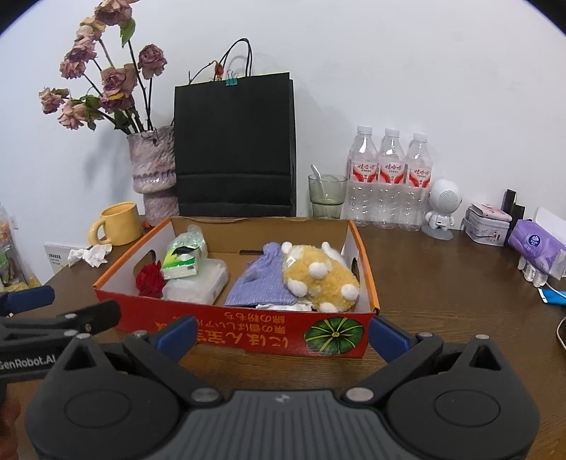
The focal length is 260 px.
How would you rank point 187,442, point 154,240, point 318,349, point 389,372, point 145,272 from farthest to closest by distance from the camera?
1. point 154,240
2. point 145,272
3. point 318,349
4. point 389,372
5. point 187,442

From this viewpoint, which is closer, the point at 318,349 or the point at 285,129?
the point at 318,349

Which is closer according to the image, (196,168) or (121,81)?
(121,81)

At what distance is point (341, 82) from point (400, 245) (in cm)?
38.0

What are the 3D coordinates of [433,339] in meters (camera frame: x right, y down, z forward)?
(0.054, 0.031, 0.081)

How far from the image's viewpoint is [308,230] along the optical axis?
444 mm

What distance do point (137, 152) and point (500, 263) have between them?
2.780 feet

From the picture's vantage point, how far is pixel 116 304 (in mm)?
155

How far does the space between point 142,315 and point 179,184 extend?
354 millimetres

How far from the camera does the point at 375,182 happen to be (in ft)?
1.745

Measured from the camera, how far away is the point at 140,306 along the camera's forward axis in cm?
26.0

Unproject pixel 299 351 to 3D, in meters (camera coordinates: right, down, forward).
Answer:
(0.017, 0.104, 0.270)

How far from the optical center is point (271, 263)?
1.257 ft

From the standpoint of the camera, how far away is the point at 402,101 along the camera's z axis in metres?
0.474

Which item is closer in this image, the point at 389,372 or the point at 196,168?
the point at 389,372

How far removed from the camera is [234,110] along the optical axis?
1.491 ft

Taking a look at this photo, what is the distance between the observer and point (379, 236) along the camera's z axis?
1.793 ft

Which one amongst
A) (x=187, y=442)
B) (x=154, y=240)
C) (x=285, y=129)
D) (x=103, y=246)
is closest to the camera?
(x=187, y=442)

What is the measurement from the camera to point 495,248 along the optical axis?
49.4 cm

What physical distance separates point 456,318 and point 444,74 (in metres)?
0.532

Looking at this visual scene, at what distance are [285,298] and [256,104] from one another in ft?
1.202

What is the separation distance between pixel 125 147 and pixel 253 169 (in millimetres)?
458

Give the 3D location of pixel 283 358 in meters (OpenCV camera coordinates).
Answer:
(-0.001, 0.114, 0.274)
